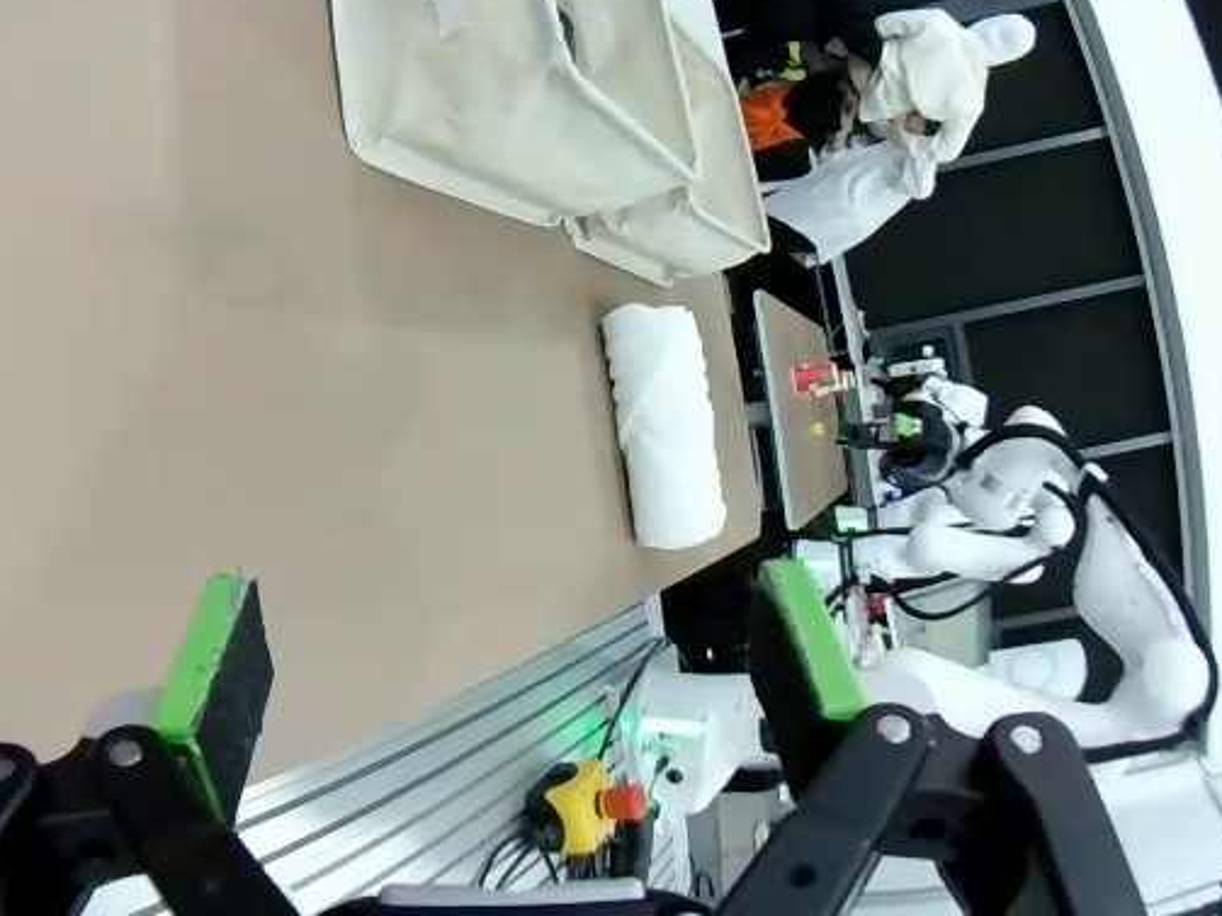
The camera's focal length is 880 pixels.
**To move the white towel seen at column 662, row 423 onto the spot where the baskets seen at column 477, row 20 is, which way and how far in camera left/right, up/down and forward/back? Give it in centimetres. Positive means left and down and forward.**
(15, -24, -28)

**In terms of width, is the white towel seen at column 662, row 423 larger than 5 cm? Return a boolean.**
True

